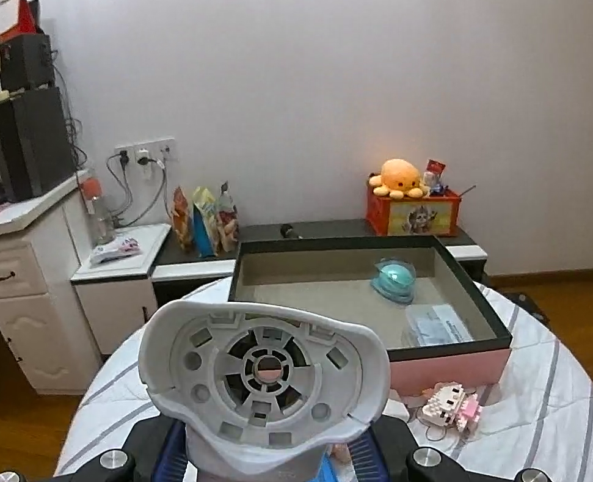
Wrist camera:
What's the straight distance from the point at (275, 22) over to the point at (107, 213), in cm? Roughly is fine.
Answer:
97
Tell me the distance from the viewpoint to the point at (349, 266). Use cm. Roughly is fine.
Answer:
52
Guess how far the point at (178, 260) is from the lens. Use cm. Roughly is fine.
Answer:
126
